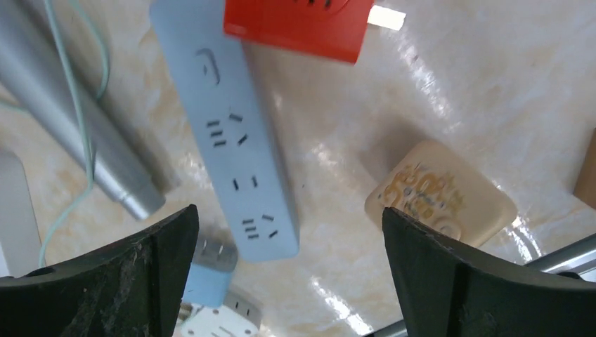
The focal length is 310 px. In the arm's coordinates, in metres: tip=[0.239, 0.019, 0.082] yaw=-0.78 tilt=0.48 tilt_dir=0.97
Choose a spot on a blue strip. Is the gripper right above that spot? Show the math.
Blue strip: pixel (225, 140)
Spot straight below the gripper: (300, 160)
Error right in the image ≈ -0.042 m
Error up in the image ≈ 0.023 m
Image right, in the arm's axes = (cos(yaw), sin(yaw)) = (cos(-0.78), sin(-0.78)) = (0.711, -0.703)
Image up, in the arm's axes = (-sin(yaw), cos(yaw)) = (0.703, 0.711)
Move = error right × image right + error up × image up = -0.042 × (0.711, -0.703) + 0.023 × (0.703, 0.711) = (-0.014, 0.046) m
New position = tip + move = (0.239, 0.019) + (-0.014, 0.046) = (0.225, 0.065) m
Distance to move = √((-0.014)² + 0.046²) = 0.048 m
Lined up (within 0.02 m)? 0.048 ≥ 0.02, so no
